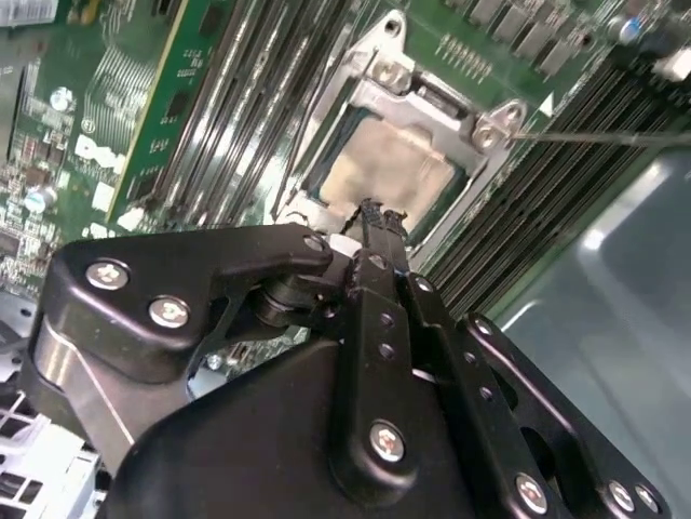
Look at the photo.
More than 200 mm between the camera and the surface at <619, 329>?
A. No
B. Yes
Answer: A. No
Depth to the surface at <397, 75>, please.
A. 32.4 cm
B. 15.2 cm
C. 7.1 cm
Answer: B. 15.2 cm
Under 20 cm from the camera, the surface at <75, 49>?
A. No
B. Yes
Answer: B. Yes
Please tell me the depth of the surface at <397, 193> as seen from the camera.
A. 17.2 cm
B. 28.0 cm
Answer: A. 17.2 cm
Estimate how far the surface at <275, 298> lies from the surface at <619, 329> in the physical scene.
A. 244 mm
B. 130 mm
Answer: B. 130 mm
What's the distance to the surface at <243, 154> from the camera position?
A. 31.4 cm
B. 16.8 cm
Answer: B. 16.8 cm
